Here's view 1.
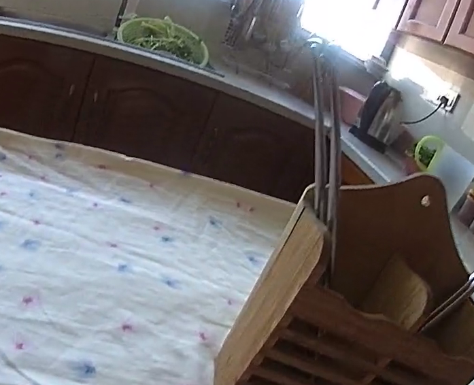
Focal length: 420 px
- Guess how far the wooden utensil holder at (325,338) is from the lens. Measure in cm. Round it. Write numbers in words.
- Twenty-one centimetres.
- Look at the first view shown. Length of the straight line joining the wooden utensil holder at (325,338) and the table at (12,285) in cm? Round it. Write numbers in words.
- Twenty-one centimetres.
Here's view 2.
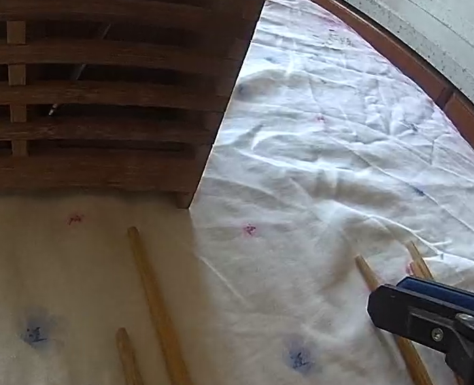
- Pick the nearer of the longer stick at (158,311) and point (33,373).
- Point (33,373).
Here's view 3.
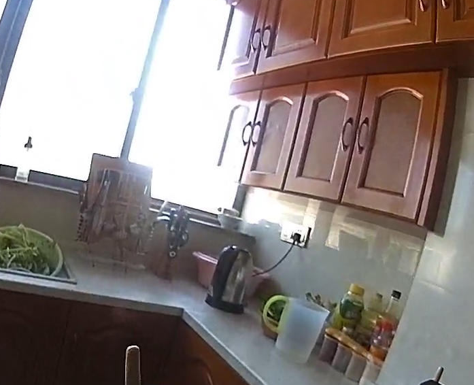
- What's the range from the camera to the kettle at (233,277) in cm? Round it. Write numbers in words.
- One hundred forty-seven centimetres.
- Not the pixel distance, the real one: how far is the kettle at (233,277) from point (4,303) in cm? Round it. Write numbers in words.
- Seventy-eight centimetres.
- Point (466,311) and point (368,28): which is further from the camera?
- Point (368,28).
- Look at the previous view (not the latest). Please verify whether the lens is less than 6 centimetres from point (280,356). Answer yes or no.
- No.
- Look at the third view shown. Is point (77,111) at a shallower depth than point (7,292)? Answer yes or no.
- No.
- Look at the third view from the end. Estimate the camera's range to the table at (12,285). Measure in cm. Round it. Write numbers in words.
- Twenty-six centimetres.
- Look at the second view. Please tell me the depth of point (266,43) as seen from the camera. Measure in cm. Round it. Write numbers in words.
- Thirty-six centimetres.
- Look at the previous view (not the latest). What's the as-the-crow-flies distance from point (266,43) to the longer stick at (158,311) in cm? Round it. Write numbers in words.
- Twenty-nine centimetres.
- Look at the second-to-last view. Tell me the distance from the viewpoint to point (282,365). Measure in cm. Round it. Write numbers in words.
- Fourteen centimetres.
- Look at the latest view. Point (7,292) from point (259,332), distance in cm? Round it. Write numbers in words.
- Seventy-nine centimetres.
